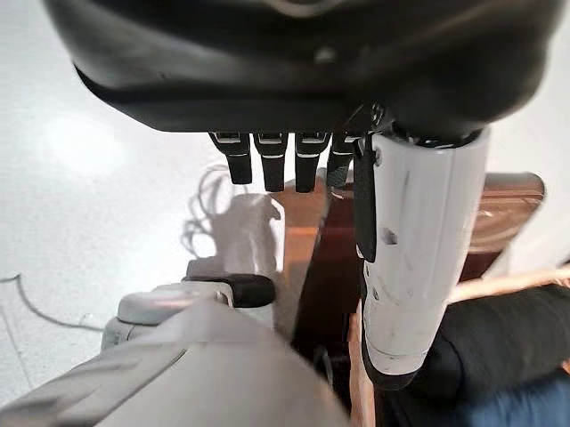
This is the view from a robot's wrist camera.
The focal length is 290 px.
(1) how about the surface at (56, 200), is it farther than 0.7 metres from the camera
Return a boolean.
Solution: False
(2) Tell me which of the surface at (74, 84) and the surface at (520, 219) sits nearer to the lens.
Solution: The surface at (520, 219) is closer to the camera.
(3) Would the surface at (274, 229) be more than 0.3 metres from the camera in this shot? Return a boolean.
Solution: True
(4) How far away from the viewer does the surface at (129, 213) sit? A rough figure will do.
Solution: I'd estimate 0.55 metres.
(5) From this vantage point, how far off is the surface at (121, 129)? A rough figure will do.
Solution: Looks like 0.57 metres.
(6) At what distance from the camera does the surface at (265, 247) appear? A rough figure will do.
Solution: It's roughly 0.60 metres from the lens.
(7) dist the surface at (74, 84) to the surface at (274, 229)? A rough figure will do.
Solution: Approximately 0.48 metres.
